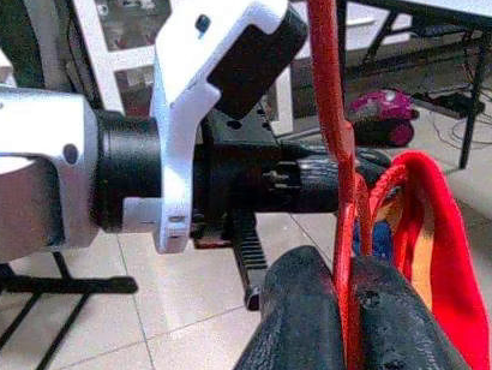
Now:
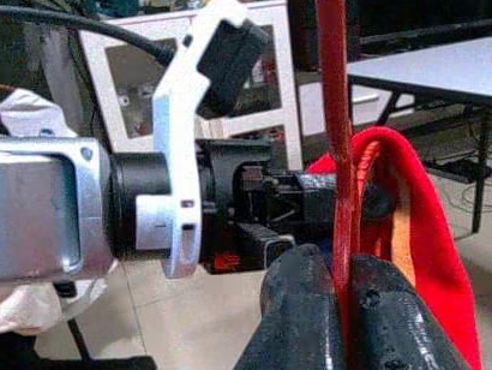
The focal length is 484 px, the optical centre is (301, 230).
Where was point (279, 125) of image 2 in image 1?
hidden
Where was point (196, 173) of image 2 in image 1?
moved
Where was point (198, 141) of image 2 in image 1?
moved
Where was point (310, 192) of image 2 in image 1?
moved
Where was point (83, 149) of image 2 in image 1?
moved
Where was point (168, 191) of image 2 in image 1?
moved
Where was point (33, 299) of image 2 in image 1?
hidden
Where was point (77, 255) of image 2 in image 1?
moved
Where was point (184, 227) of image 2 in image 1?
moved
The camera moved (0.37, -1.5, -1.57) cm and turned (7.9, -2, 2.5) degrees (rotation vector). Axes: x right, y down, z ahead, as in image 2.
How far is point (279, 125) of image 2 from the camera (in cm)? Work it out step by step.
Match in image 1: hidden, so can't triangulate
Depth ≈ 174.9 cm
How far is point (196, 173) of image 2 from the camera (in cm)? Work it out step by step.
Match in image 1: it moved, so can't triangulate
Depth ≈ 20.0 cm
